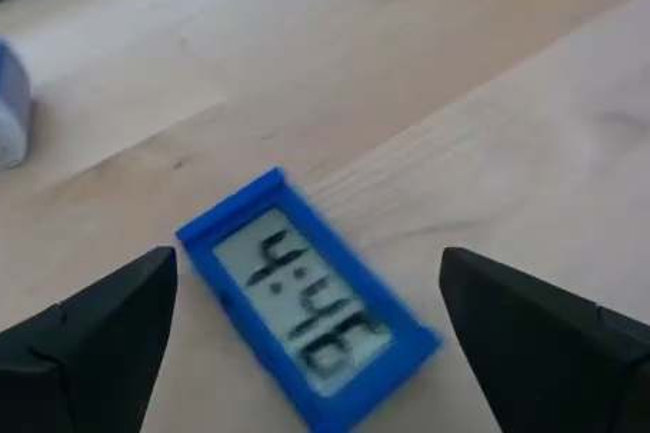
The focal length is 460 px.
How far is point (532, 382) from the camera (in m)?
0.076
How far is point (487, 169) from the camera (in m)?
0.145
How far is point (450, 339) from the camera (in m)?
0.117
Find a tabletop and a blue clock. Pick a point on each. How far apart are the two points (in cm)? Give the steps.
Tabletop: at (546, 107), depth ≈ 15.8 cm
Blue clock: at (307, 295), depth ≈ 11.2 cm
Gap in the image plane ≈ 10.1 cm
Depth gap = 15.8 − 11.2 = 4.6 cm
Straight-line distance = √(gap in the image plane² + depth gap²) = √(10.1² + 4.6²) = 11.1 cm
